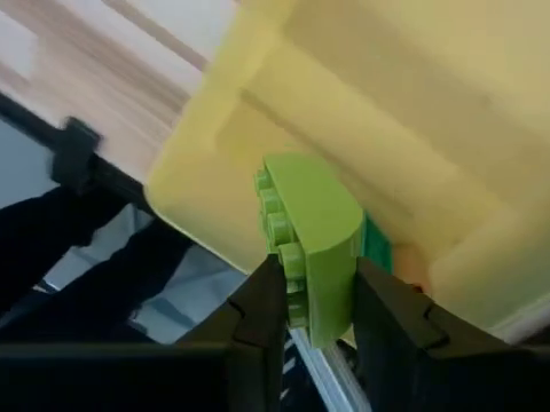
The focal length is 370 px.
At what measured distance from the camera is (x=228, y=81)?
0.22m

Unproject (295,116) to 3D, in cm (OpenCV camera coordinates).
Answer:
(1.2, -5.4, 22.2)

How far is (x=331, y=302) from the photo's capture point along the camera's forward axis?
0.09 meters

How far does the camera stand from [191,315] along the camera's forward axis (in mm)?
1637

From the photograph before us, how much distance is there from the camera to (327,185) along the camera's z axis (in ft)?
0.35

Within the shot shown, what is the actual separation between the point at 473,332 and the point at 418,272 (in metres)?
0.17

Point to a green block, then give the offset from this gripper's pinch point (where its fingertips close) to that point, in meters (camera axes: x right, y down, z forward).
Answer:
(313, 245), offset (-0.005, -0.010, -0.024)

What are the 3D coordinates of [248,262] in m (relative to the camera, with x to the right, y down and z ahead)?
(-0.014, 0.030, 0.200)

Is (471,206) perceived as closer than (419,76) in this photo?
No

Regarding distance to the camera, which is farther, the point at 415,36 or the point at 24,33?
the point at 24,33

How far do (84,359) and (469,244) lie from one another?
0.24 meters

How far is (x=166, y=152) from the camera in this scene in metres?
0.18

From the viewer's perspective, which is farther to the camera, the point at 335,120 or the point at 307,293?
the point at 335,120

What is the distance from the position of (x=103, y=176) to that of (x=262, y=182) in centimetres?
19.7

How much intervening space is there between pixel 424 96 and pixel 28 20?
0.24 metres

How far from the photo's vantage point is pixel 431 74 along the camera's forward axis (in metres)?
0.19

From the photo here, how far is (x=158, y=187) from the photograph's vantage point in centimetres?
18.9

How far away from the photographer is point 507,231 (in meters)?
0.22
